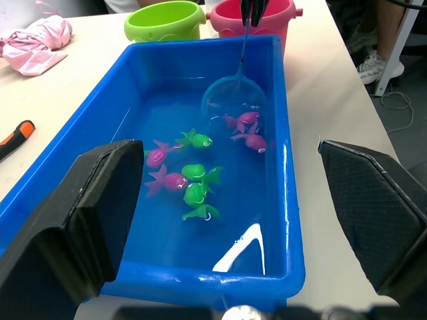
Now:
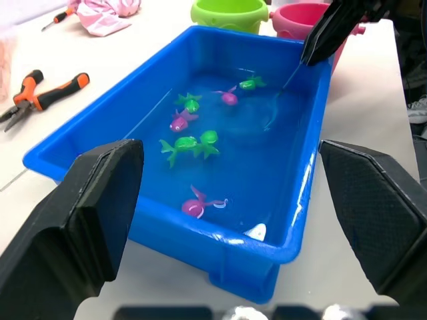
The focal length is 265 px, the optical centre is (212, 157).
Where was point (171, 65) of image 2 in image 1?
[117, 92]
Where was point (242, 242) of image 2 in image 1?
[240, 280]
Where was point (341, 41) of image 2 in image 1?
[284, 29]
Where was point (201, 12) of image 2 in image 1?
[136, 29]
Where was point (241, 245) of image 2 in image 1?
[240, 284]
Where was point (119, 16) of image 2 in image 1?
[52, 49]
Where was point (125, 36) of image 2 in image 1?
[63, 69]
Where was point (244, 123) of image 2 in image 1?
[209, 133]
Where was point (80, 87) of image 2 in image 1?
[25, 137]
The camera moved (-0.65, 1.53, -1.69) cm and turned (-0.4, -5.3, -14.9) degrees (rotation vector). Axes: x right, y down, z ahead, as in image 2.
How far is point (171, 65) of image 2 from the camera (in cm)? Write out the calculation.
Same point in image 1: (117, 92)
Lens distortion: small
Without the rotation = (117, 92) rotated by (0.4, 5.3, 14.9) degrees = (163, 73)
Shift in x = 163 - 171 = -8 px, too small to triangulate
Estimated depth ~ 31.7 cm
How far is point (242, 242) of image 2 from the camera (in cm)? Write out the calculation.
Same point in image 1: (240, 280)
Lens distortion: small
Without the rotation = (240, 280) rotated by (0.4, 5.3, 14.9) degrees = (232, 285)
Shift in y = 285 - 242 = 43 px
Pixels from centre = 285 - 157 = 128 px
Depth = (focal length * move down - pixels from centre * move ahead) / shift = (265 * 1.53 - 128 * (-1.69)) / 43 = (405.45 - (-216.32)) / 43 = 621.77 / 43 = 14.5 cm
